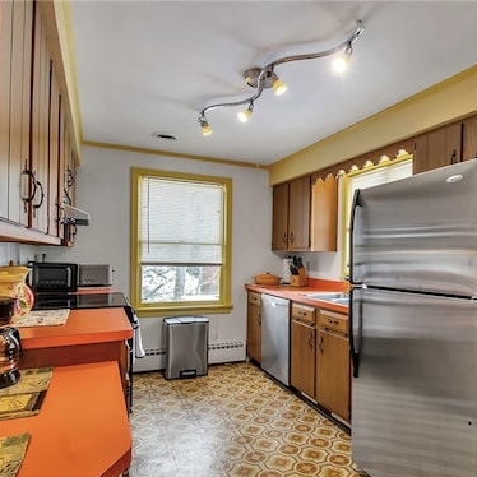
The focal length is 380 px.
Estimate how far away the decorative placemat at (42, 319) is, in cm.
202.0
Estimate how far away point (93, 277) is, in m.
3.826
